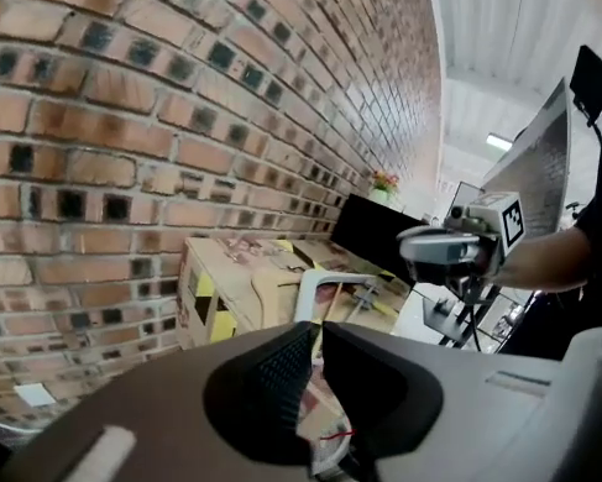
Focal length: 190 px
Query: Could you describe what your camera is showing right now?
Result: A tilted view past dark gripper fingers shows a brick wall, a cardboard box with tools or handles on it, some flowers, and a person's arm beside a device with a black-and-white square marker.
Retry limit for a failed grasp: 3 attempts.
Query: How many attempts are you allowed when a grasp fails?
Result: 3 attempts
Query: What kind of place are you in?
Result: You can see an indoor space with a brick wall and a white ceiling.
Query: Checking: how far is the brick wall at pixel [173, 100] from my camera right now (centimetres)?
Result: The z-distance from the camera to the brick wall at pixel [173, 100] is 22.5cm.
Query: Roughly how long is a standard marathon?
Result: About 42 kilometres
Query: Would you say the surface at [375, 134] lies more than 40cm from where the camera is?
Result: Yes
